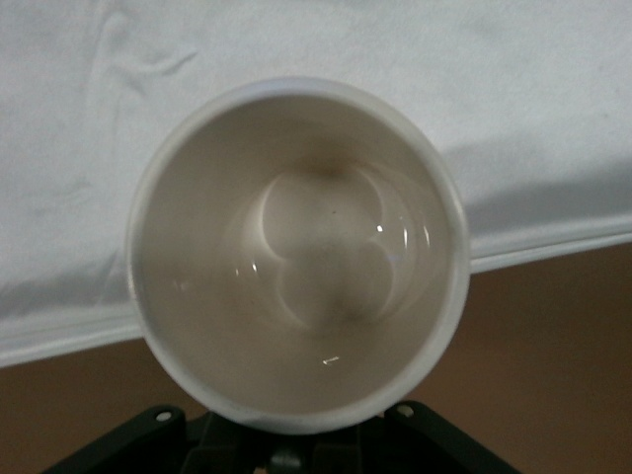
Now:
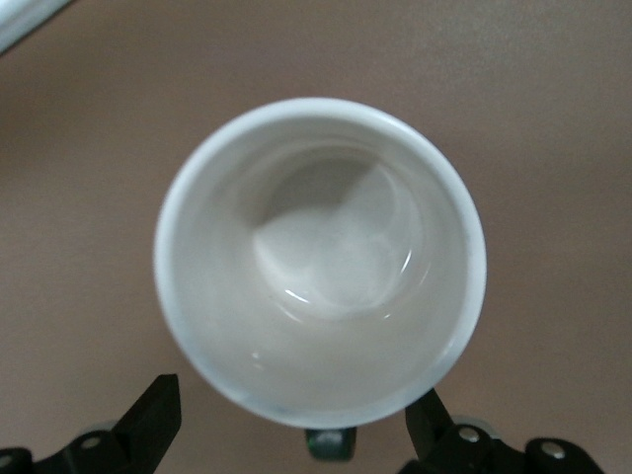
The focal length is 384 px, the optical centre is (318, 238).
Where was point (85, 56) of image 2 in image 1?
[93, 376]
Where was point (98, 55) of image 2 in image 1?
[102, 378]
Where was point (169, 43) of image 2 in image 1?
[152, 387]
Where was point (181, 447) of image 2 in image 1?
out of view
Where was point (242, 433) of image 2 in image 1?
out of view
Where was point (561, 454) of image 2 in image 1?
on the gripper
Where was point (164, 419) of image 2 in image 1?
on the gripper
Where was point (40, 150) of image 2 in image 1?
[46, 421]
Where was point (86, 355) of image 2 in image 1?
out of view
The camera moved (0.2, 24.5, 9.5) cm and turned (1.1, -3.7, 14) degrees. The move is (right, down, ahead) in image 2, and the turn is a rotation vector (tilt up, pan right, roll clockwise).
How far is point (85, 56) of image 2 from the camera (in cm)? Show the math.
Match in image 1: (93, 376)
Lens distortion: small
Without the rotation = (93, 376) rotated by (-1.1, 3.7, -14) degrees = (163, 426)
Disparity in y = 426 − 56 = 370 px
Pixels from centre = 426 − 238 = 188 px
Depth = (focal length × move down − pixels from centre × move ahead) / disparity = (384 × 24.5 − 188 × 9.5) / 370 = (9408 − 1786) / 370 = 7622 / 370 = 20.6 cm
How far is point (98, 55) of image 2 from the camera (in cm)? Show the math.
Match in image 1: (102, 378)
Lens distortion: small
Without the rotation = (102, 378) rotated by (-1.1, 3.7, -14) degrees = (171, 426)
Disparity in y = 426 − 55 = 371 px
Pixels from centre = 426 − 238 = 188 px
Depth = (focal length × move down − pixels from centre × move ahead) / disparity = (384 × 24.5 − 188 × 9.5) / 371 = (9408 − 1786) / 371 = 7622 / 371 = 20.5 cm
